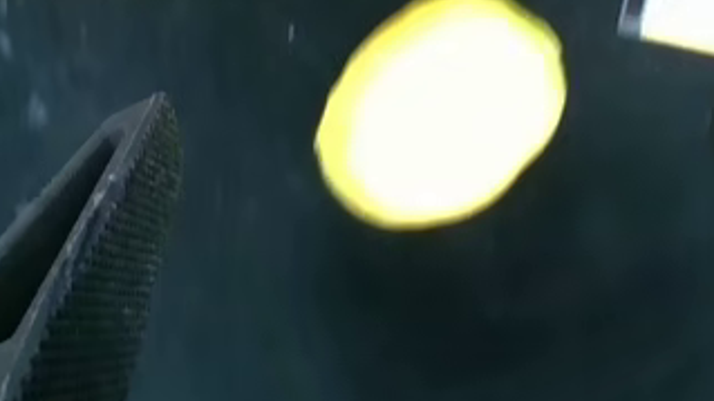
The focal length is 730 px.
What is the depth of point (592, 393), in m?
0.292
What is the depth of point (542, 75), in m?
0.209
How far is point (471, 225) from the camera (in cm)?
26.8
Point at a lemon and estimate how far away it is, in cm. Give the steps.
Location: (448, 92)
Opposite edges: (362, 42), (516, 177)
Size in the image = √((516 − 362)² + (177 − 42)²) = 205 px
True size ≈ 6.1 cm
Distance = focal length × true size / size in the image = 730 × 6.1 / 205 = 21.7 cm
